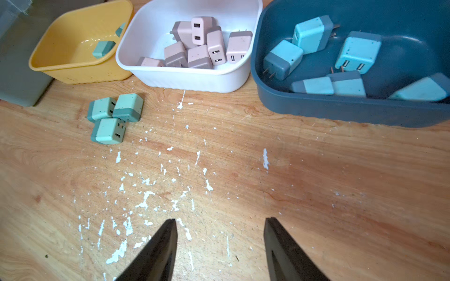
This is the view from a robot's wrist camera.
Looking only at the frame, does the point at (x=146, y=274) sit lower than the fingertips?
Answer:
yes
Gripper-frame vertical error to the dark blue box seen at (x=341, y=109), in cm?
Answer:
up by 3.2 cm
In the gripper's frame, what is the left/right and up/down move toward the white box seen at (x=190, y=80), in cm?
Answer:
left by 5.0 cm and up by 5.0 cm
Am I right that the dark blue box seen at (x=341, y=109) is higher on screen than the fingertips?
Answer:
yes
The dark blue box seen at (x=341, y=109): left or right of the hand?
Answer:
right
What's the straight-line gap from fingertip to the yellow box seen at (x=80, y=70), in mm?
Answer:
402 mm
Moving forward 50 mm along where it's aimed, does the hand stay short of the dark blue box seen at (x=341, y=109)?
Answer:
yes
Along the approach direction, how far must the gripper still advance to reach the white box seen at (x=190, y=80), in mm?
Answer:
201 mm
